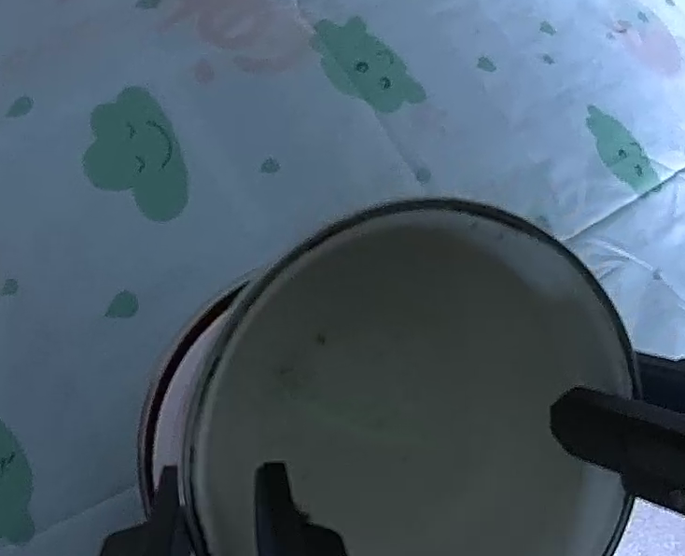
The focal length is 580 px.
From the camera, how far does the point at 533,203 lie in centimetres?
29.3

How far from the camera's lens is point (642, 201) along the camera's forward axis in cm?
32.1

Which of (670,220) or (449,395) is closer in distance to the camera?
(449,395)

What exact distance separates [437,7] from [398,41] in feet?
0.151

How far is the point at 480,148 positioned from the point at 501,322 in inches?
6.66

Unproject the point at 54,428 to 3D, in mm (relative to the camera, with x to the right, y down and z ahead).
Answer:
(-114, 60, 201)

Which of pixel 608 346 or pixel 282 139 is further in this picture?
pixel 282 139

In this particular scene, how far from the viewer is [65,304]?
21.7 cm

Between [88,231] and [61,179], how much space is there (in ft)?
0.098

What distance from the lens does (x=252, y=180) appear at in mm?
255

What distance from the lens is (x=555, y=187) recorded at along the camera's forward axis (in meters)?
0.301

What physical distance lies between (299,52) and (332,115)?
0.136 feet

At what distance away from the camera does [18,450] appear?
0.195 meters

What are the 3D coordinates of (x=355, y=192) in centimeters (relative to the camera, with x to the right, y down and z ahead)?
(0.7, -4.0, 26.6)

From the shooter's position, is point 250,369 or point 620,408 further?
point 250,369

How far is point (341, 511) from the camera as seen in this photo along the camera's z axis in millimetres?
148

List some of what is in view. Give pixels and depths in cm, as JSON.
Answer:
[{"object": "white enamel bowl", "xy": [414, 437], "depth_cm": 15.6}]

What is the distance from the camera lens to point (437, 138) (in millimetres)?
288
